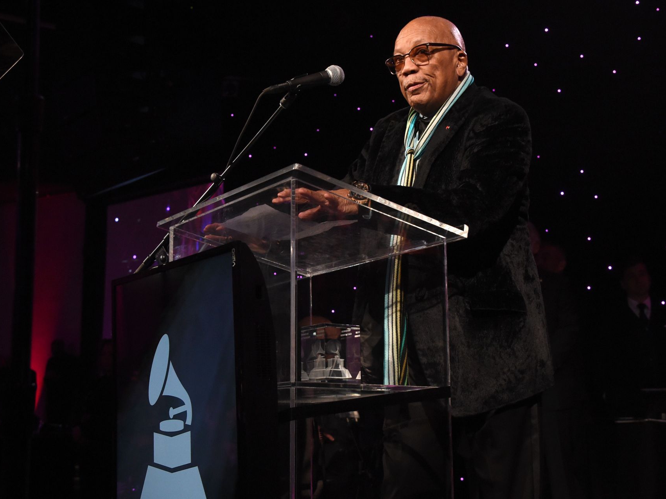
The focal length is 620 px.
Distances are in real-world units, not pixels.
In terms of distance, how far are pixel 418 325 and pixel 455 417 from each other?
22 cm

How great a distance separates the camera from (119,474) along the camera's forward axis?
1.23 metres

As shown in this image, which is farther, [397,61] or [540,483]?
[397,61]

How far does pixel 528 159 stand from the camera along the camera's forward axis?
1422mm

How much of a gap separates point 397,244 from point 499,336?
31 cm

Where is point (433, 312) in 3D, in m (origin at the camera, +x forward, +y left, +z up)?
(1.25, -0.20, -0.13)

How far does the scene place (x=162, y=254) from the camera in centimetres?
147

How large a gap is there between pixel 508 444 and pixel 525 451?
5 centimetres

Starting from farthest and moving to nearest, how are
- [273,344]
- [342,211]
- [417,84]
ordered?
[417,84] → [342,211] → [273,344]

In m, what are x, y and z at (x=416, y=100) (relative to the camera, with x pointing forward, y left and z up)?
(1.63, -0.22, 0.39)

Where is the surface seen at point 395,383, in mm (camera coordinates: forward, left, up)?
(1211, -121, -261)

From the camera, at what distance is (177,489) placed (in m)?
1.03

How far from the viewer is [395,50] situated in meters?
1.70

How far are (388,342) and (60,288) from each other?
27.6 ft

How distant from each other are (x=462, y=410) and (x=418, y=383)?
0.43 ft

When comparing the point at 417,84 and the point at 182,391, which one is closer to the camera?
the point at 182,391

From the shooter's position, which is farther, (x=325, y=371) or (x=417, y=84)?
(x=417, y=84)

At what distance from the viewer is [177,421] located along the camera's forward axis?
3.46 ft

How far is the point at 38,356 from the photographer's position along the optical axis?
8911 mm

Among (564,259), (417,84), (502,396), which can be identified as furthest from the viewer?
(564,259)

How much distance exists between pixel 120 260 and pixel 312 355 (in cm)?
705

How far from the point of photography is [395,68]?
1728 millimetres

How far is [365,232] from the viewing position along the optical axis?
3.92 ft
